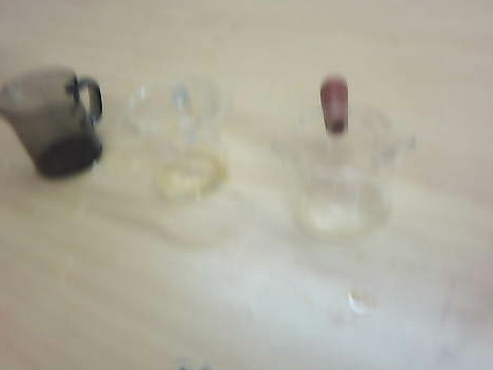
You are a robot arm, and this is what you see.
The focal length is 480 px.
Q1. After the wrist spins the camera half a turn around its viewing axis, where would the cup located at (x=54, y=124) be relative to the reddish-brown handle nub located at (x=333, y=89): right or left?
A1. right

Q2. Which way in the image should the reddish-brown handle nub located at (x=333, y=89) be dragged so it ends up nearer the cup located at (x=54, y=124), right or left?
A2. left

